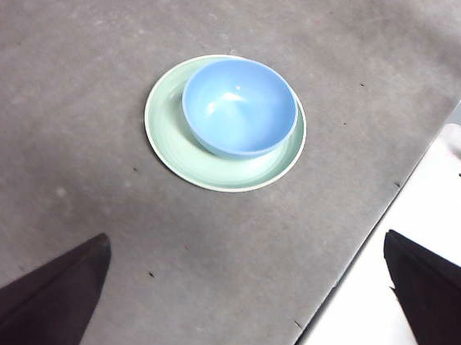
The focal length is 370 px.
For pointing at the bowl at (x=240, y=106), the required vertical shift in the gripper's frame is down.
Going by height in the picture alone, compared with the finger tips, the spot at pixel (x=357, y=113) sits higher.
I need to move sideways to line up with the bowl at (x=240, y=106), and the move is 0.012m left.
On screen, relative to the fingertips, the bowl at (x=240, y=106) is higher.
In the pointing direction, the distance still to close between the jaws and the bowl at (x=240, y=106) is 0.370m.
